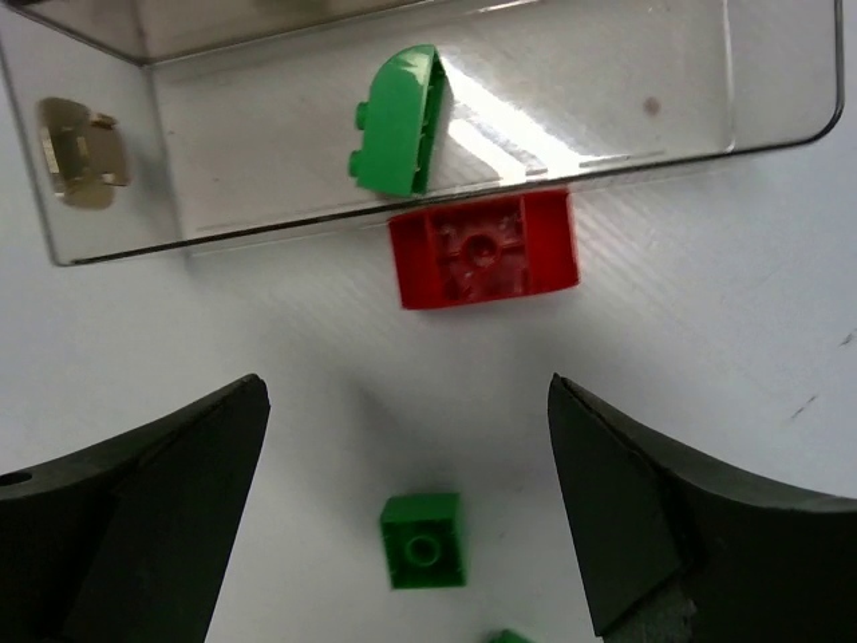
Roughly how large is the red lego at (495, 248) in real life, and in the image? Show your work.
True size ≈ 6.0 cm
Edges: (396, 262), (574, 237)
Size in the image = √((574 − 396)² + (262 − 237)²) = 180 px
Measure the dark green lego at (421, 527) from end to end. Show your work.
True size ≈ 3.6 cm
Edges: (420, 494), (425, 586)
Size in the image = √((425 − 420)² + (586 − 494)²) = 92 px
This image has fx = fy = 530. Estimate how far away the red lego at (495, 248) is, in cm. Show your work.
Distance from the camera = focal length × true size ÷ size in the image = 530 × 6.0 ÷ 180 = 17.7 cm
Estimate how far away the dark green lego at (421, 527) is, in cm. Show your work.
Distance from the camera = focal length × true size ÷ size in the image = 530 × 3.6 ÷ 92 = 20.7 cm
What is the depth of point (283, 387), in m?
0.230
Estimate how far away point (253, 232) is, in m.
0.216
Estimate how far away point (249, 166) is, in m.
0.214
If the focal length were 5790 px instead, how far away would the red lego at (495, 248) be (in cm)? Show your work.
Distance from the camera = focal length × true size ÷ size in the image = 5790 × 6.0 ÷ 180 = 193.0 cm
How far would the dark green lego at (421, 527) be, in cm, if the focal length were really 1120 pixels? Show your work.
Distance from the camera = focal length × true size ÷ size in the image = 1120 × 3.6 ÷ 92 = 43.8 cm
